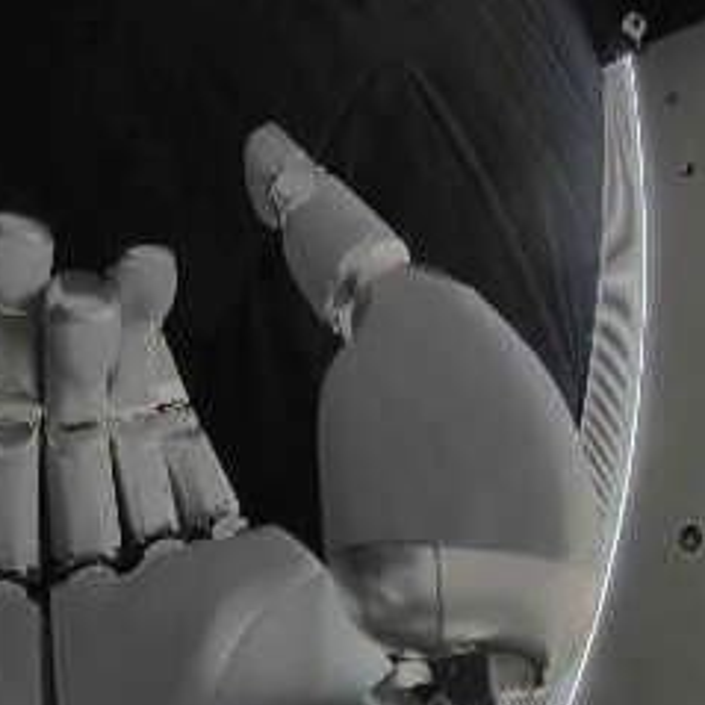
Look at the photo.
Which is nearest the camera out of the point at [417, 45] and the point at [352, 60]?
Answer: point at [352, 60]
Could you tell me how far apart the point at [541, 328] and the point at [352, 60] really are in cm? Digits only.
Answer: 97.1
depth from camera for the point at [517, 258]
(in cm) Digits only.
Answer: 125.2
